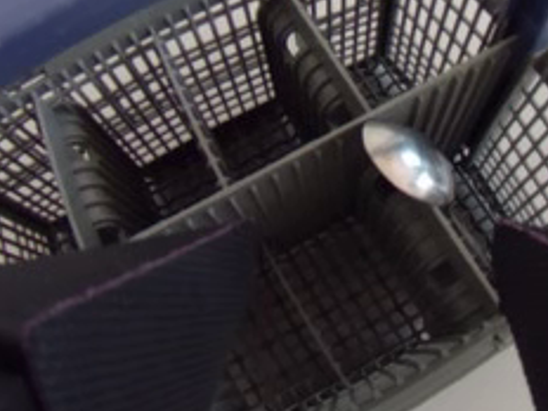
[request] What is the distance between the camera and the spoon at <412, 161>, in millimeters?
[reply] approximately 154 mm
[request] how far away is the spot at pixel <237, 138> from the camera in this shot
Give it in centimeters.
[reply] approximately 27.1 cm
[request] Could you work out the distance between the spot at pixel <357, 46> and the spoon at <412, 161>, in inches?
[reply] approximately 4.9 in
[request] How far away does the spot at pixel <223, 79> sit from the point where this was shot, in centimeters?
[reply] approximately 23.7 cm
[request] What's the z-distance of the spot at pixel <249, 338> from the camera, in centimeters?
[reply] approximately 24.4 cm
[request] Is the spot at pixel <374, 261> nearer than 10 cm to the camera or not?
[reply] no
